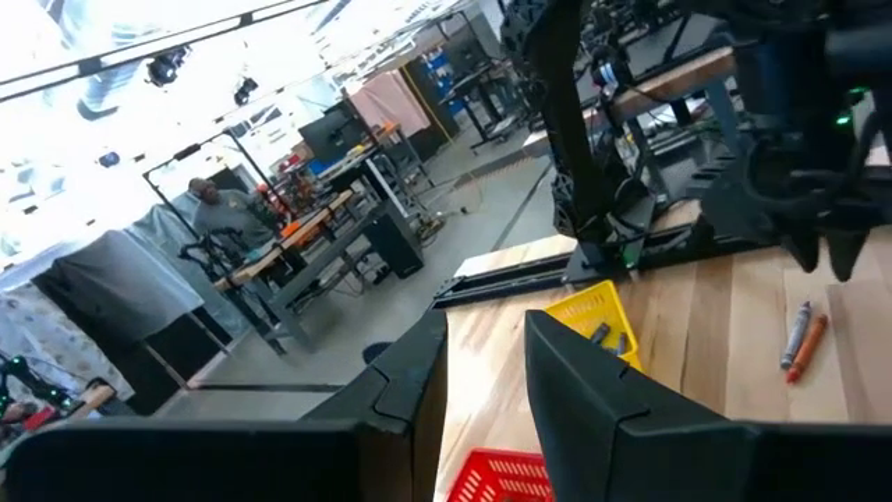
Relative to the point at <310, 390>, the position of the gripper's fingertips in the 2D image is higher.
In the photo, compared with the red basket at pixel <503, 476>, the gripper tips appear higher.
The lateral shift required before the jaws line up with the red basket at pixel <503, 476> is 4.5 cm right.
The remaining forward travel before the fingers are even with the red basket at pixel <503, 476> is 26.0 cm.
